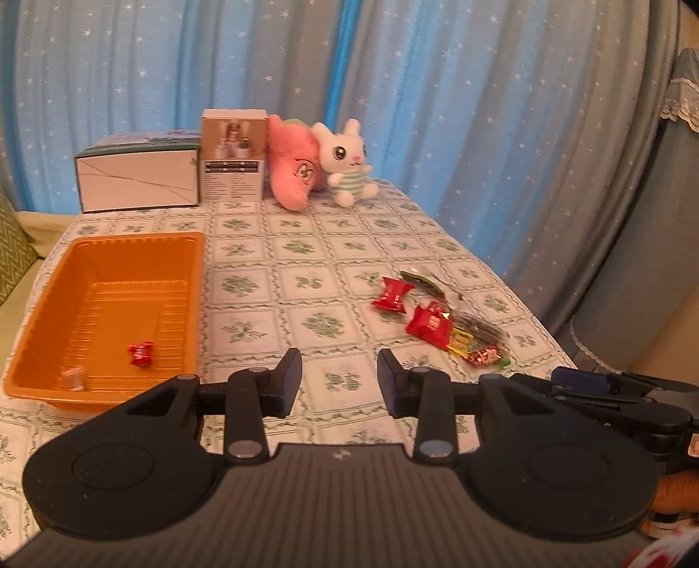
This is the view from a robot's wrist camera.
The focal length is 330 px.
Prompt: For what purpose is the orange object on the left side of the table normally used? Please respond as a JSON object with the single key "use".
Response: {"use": "holding or carrying small items"}

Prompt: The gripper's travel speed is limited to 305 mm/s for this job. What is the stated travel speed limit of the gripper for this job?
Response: The stated travel speed limit is 305 mm/s.

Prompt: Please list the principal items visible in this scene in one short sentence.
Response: The scene contains an orange tray, two boxes, two plush toys, several small wrapped packets, a patterned tablecloth, curtains and a black gripper.

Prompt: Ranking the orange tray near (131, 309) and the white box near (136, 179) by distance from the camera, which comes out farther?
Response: the white box

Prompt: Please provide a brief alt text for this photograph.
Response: Gripper facing a table with assorted items

